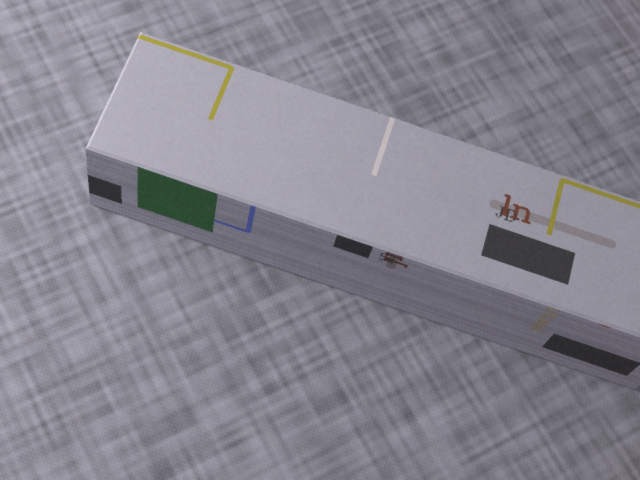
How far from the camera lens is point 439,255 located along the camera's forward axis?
0.345m

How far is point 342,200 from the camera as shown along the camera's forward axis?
348 millimetres

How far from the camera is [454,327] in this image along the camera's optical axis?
375mm

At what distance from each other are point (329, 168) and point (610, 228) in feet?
0.288

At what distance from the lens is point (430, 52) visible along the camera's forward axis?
0.422 metres

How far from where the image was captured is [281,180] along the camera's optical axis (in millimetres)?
348

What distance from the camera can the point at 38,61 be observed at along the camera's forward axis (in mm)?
398

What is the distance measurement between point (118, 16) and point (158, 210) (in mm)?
85

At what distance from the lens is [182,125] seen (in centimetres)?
35.2

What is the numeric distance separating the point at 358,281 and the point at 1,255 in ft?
0.368

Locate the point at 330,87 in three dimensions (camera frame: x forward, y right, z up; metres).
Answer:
(0.410, 0.004, 0.053)

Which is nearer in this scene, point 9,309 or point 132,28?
point 9,309

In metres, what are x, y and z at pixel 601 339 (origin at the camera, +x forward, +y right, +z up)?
(0.352, 0.085, -0.030)

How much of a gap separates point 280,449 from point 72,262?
88 mm

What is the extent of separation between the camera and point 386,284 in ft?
1.191

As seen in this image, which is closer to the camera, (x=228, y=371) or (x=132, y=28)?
(x=228, y=371)

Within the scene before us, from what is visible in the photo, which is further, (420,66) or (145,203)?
(420,66)

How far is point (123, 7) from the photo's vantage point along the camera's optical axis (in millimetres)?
412

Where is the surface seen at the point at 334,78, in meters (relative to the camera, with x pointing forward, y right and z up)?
(0.412, 0.005, 0.057)

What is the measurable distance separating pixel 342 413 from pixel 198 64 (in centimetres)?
11.6

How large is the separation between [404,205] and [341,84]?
7.7cm
